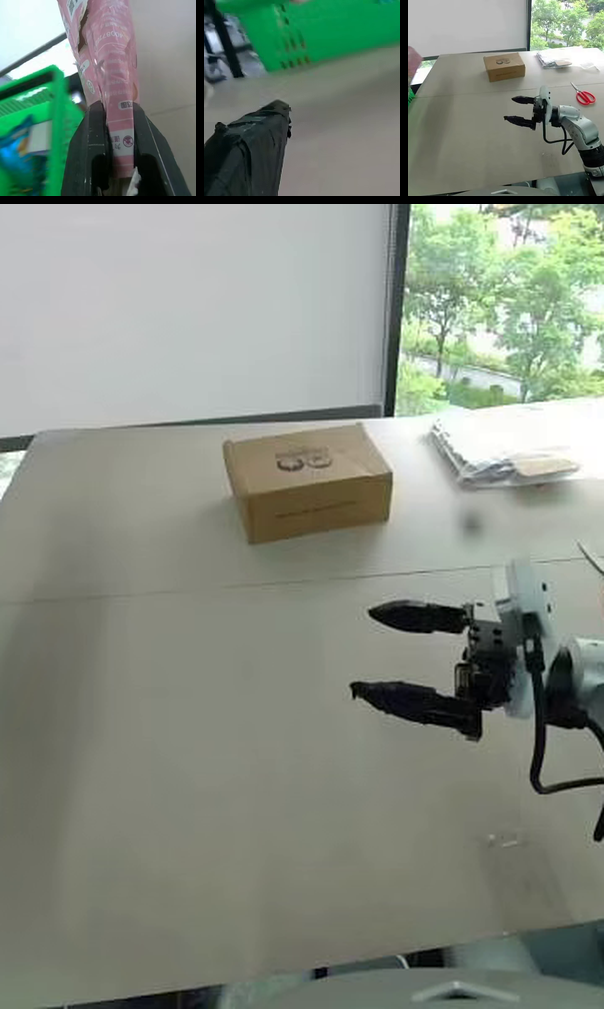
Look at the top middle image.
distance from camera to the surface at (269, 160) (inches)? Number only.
3.4
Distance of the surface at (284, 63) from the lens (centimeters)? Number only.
56.5
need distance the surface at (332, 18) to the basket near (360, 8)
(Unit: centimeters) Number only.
4.3
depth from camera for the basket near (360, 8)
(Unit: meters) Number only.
0.528
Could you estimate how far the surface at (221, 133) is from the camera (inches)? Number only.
3.1
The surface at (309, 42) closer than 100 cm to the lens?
yep
